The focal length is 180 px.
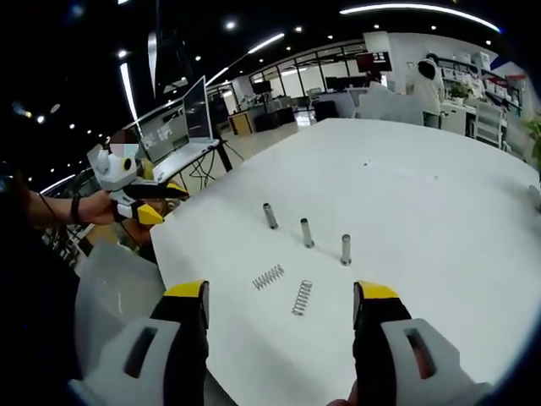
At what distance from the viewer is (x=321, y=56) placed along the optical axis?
4308mm

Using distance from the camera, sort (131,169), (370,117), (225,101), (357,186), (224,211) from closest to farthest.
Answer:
(131,169) < (357,186) < (224,211) < (370,117) < (225,101)

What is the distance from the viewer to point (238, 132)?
16.060ft

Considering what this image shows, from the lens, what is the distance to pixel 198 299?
0.068 m

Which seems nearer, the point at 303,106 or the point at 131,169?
the point at 131,169

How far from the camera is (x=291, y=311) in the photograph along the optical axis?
219mm

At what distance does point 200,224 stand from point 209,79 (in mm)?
6253

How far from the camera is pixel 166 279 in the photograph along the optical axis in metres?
0.322

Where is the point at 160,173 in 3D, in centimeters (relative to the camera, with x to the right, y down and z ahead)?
(-43.0, -12.1, 54.5)

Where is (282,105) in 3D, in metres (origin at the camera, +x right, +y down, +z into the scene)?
(0.142, -3.064, 4.799)

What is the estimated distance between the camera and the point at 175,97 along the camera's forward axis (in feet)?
14.378

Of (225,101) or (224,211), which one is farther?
(225,101)

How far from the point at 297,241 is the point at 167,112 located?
246.98 inches

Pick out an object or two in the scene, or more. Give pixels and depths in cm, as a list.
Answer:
- pins [306, 233]: 28.4 cm
- springs [302, 296]: 23.4 cm

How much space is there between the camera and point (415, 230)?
25.3 centimetres

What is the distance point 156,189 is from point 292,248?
11.40 inches

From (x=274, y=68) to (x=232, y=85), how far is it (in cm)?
154.6

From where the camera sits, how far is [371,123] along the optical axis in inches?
31.63
